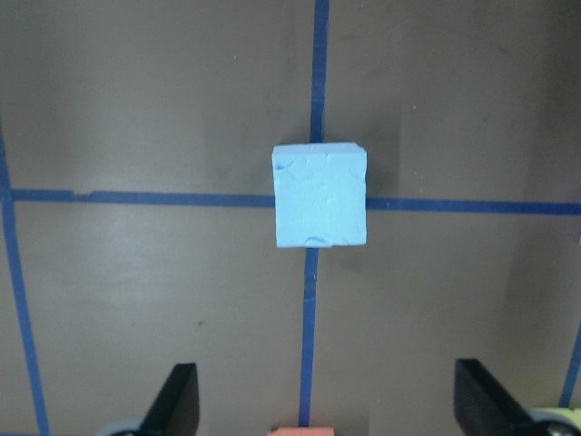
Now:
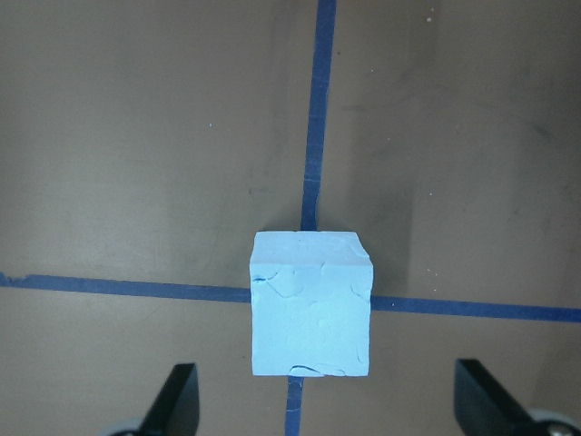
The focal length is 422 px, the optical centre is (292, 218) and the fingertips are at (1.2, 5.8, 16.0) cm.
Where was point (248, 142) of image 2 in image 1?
[265, 70]
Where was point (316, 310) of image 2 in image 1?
[324, 191]
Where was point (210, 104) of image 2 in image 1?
[234, 40]
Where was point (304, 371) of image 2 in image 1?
[316, 243]
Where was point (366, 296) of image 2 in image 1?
[362, 177]
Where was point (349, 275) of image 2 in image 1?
[349, 161]
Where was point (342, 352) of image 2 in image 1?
[345, 225]
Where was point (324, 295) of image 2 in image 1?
[330, 178]
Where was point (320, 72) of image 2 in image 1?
[321, 8]
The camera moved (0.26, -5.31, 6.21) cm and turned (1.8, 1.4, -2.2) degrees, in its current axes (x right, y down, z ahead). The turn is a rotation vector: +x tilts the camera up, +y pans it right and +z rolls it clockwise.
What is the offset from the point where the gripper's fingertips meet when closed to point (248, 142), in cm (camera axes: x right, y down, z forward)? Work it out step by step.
In image 1: (265, 70)
Lens distortion: small
Without the rotation = (265, 70) rotated by (-1.8, -1.4, 2.2) degrees = (260, 83)
Shift in y = 83 − 142 = -59 px
Pixels from centre = 83 − 218 = -135 px
Depth = (focal length × move down − pixels from centre × move ahead) / shift = (422 × (-5.31) − (-135) × 6.21) / (-59) = (-2240.82 − (-838.35)) / (-59) = -1402.47 / (-59) = 23.8 cm
Right of the camera = (x − centre x) × depth / focal length = (248 − 292) × 23.8 / 422 = -2.5 cm
Down from the camera = (y − centre y) × depth / focal length = (142 − 218) × 23.8 / 422 = -4.3 cm
From the fingertips = (right, down, depth) − fingertips = (-2.5, -4.3, 23.8) − (1.2, 5.8, 16.0) = (-3.7, -10.1, 7.8) cm
Between the fingers? no
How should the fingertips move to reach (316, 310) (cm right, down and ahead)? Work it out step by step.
In image 1: (324, 191)
Lens distortion: small
Without the rotation = (324, 191) rotated by (-1.8, -1.4, 2.2) degrees = (314, 205)
Shift in y = 205 − 310 = -105 px
Pixels from centre = 205 − 218 = -13 px
Depth = (focal length × move down − pixels from centre × move ahead) / shift = (422 × (-5.31) − (-13) × 6.21) / (-105) = (-2240.82 − (-80.73)) / (-105) = -2160.09 / (-105) = 20.6 cm
Right of the camera = (x − centre x) × depth / focal length = (316 − 292) × 20.6 / 422 = 1.2 cm
Down from the camera = (y − centre y) × depth / focal length = (310 − 218) × 20.6 / 422 = 4.5 cm
From the fingertips = (right, down, depth) − fingertips = (1.2, 4.5, 20.6) − (1.2, 5.8, 16.0) = (0.0, -1.3, 4.6) cm
Between the fingers? no
